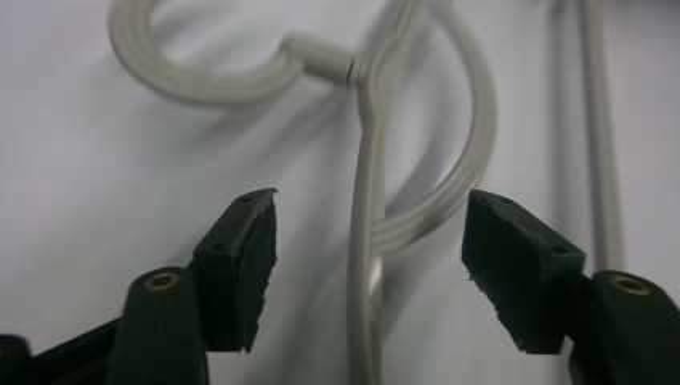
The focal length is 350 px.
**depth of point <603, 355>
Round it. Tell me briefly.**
5 cm from the camera.

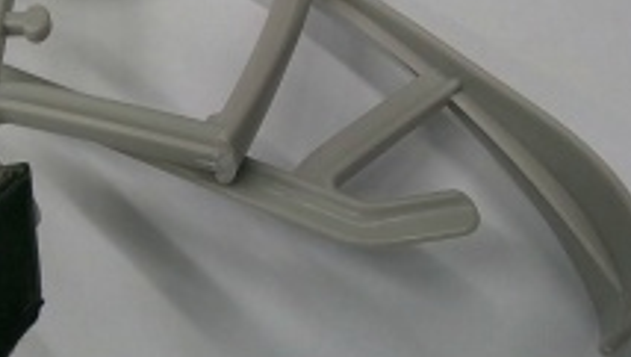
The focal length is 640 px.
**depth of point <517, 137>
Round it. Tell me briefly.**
15 cm from the camera.

